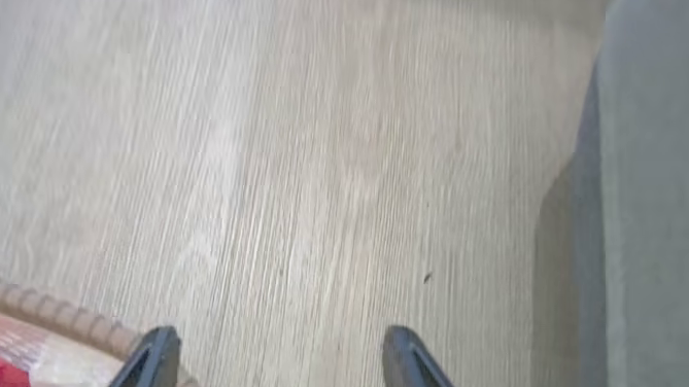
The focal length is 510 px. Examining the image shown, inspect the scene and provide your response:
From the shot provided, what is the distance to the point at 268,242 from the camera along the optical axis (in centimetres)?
34.5

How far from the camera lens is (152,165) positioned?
0.363 meters

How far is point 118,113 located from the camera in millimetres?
380

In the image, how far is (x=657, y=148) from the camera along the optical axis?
0.204m

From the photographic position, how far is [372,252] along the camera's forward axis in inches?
13.72

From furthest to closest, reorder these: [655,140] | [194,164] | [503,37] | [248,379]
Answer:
1. [503,37]
2. [194,164]
3. [248,379]
4. [655,140]

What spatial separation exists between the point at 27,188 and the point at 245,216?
162mm

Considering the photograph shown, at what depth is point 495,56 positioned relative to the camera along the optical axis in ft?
1.410

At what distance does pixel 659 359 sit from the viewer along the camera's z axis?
6.97 inches

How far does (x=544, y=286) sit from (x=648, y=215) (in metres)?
0.153

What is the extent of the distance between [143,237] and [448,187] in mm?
216

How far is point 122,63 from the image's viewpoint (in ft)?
1.316

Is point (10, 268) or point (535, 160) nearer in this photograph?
point (10, 268)

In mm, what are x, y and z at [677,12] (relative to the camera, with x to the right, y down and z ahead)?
(120, -65, 210)

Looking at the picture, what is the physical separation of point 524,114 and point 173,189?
0.264 m

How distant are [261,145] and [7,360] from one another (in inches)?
8.63

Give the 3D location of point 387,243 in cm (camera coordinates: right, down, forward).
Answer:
(2.9, 3.4, 35.3)

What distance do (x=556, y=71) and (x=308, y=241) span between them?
0.774ft

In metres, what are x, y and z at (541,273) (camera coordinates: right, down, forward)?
(0.127, 0.053, 0.348)

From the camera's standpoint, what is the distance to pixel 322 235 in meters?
0.351

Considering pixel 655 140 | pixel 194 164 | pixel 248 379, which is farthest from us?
pixel 194 164
